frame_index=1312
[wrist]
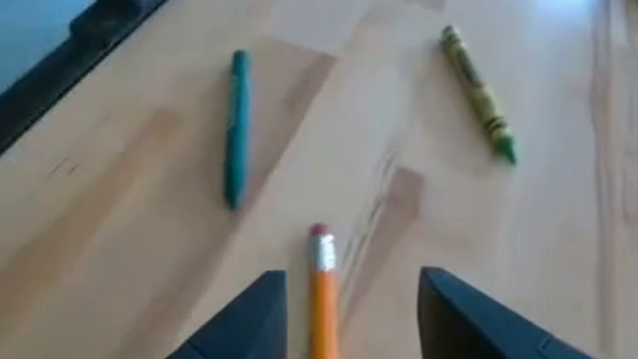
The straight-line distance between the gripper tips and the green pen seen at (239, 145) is 11 cm.
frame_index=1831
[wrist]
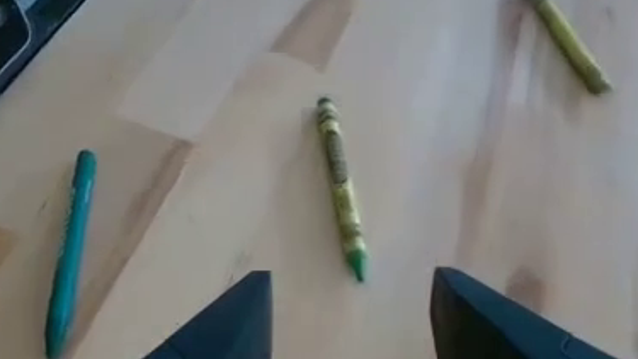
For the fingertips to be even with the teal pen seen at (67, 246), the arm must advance 9 cm.
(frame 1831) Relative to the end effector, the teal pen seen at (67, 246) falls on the left.
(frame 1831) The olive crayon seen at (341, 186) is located 13 cm from the end effector's fingertips.
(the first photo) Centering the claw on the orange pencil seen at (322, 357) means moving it 0 cm left and 4 cm down.
